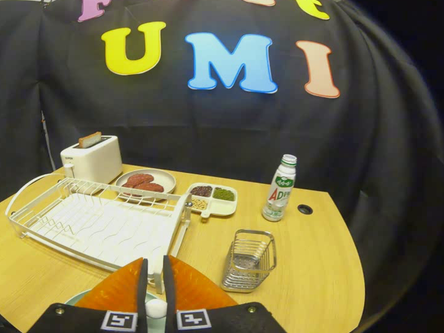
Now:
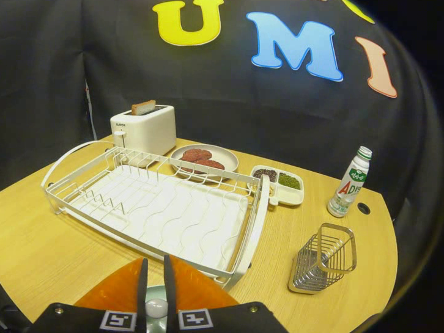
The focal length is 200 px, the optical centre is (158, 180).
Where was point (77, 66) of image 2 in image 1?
[33, 98]
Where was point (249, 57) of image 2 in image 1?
[186, 80]
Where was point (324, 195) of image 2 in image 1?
[259, 202]
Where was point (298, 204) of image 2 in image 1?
[231, 214]
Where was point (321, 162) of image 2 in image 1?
[259, 172]
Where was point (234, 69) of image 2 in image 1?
[173, 94]
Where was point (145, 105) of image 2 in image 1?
[91, 137]
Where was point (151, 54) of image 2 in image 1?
[99, 84]
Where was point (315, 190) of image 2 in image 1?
[251, 200]
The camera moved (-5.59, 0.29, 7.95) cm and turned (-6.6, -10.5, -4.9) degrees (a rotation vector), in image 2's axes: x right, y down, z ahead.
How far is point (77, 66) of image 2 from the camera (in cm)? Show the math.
Same point in image 1: (33, 98)
Lens distortion: too large to triangulate
Estimated depth ≈ 75.6 cm
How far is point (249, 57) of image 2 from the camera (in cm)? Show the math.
Same point in image 1: (186, 80)
Lens distortion: too large to triangulate
Estimated depth ≈ 51.5 cm
